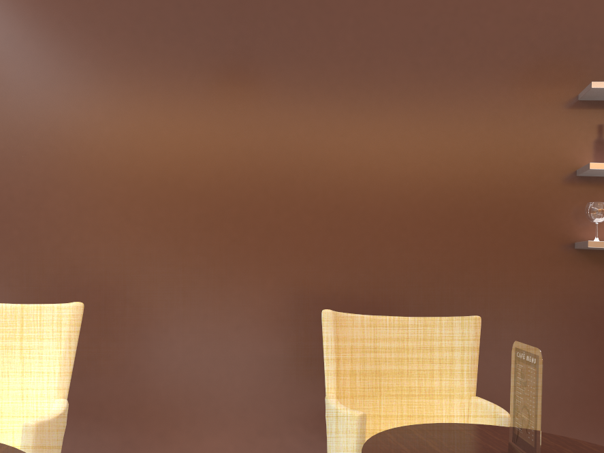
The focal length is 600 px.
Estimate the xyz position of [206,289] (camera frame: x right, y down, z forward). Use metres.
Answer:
(-0.54, 0.36, 3.44)

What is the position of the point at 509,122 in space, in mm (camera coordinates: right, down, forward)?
(1226, -612, 3585)

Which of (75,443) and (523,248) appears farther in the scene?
(523,248)

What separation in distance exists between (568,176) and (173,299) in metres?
2.38

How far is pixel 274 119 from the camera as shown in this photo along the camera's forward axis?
355cm

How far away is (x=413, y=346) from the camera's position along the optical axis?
2.78m

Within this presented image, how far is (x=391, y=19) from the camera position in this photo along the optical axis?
364 centimetres

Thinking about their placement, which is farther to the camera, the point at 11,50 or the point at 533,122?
the point at 533,122

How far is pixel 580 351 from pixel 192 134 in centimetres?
253

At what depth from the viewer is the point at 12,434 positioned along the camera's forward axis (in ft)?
7.35

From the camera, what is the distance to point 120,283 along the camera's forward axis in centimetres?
336

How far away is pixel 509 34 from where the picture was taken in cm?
362

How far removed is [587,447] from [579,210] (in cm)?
190

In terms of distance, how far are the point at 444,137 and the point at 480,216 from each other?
0.51 meters

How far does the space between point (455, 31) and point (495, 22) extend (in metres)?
0.24

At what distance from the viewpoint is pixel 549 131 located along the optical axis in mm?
3560

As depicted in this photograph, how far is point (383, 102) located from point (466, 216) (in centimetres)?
83

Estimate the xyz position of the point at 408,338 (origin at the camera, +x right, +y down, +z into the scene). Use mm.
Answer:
(487, 516, 2790)

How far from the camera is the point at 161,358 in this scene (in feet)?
11.1

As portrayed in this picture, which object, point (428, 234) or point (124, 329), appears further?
point (428, 234)

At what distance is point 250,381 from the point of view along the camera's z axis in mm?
3453
